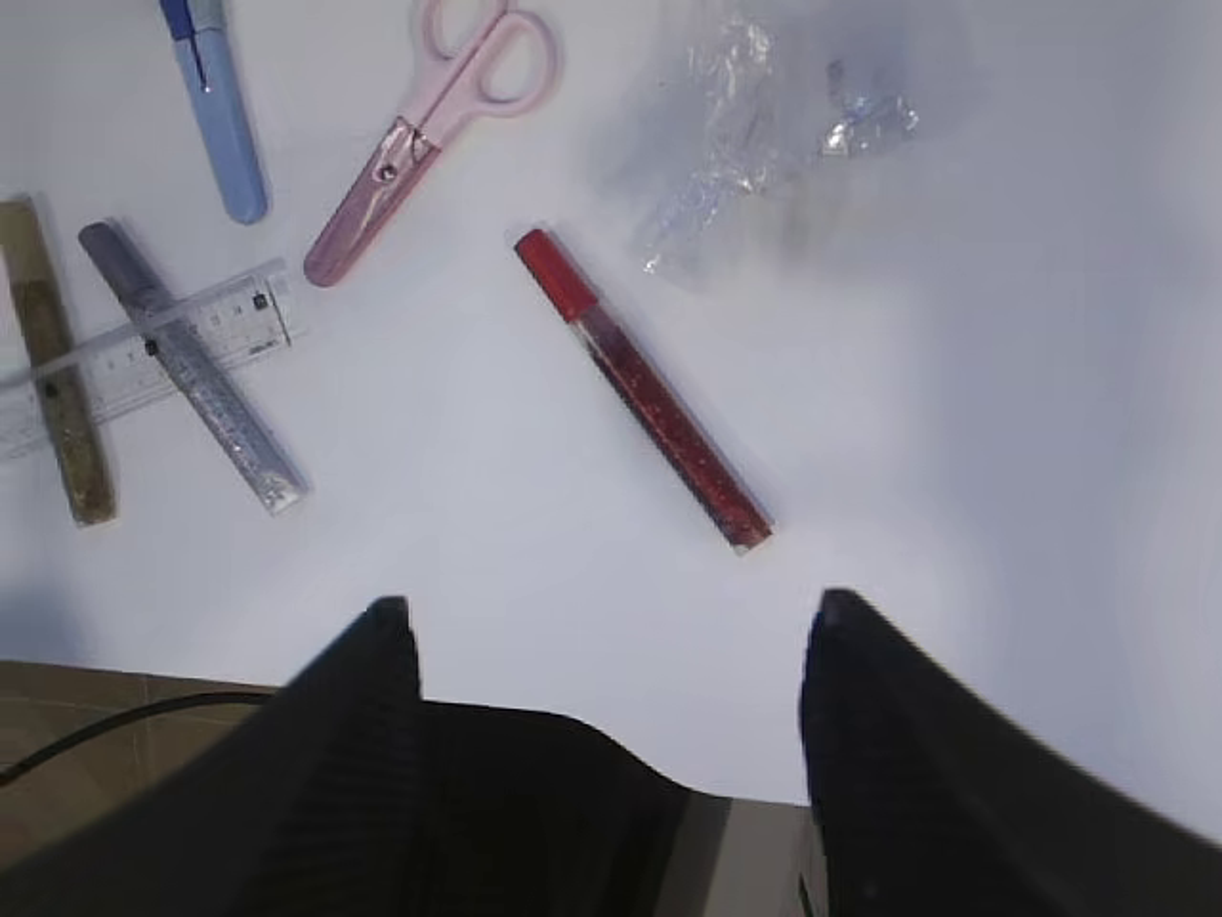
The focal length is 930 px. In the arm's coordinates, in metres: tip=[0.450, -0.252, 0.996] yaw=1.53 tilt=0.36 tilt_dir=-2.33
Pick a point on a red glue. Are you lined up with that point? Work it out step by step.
Red glue: pixel (640, 392)
Spot straight below the gripper: (759, 382)
Gap right in the image ≈ -0.039 m
Gap up in the image ≈ -0.003 m
Image right, in the arm's axes = (cos(yaw), sin(yaw)) = (cos(1.53), sin(1.53)) = (0.041, 0.999)
Image up, in the arm's axes = (-sin(yaw), cos(yaw)) = (-0.999, 0.041)
Move = gap right × image right + gap up × image up = -0.039 × (0.041, 0.999) + (-0.003) × (-0.999, 0.041) = (0.001, -0.039) m
Goal = tip + move = (0.450, -0.252) + (0.001, -0.039) = (0.451, -0.291) m
Length of the move = √(0.001² + (-0.039)²) = 0.039 m
Lined up (within 0.02 m)? 0.039 ≥ 0.02, so no
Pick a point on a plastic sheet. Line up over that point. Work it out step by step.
Plastic sheet: pixel (764, 115)
Spot straight below the gripper: (759, 382)
Gap right in the image ≈ -0.002 m
Gap up in the image ≈ 0.086 m
Image right, in the arm's axes = (cos(yaw), sin(yaw)) = (cos(1.53), sin(1.53)) = (0.041, 0.999)
Image up, in the arm's axes = (-sin(yaw), cos(yaw)) = (-0.999, 0.041)
Move = gap right × image right + gap up × image up = -0.002 × (0.041, 0.999) + 0.086 × (-0.999, 0.041) = (-0.086, 0.002) m
Goal = tip + move = (0.450, -0.252) + (-0.086, 0.002) = (0.364, -0.250) m
Length of the move = √((-0.086)² + 0.002²) = 0.086 m
Lined up before the move (within 0.02 m)? 0.086 ≥ 0.02, so no
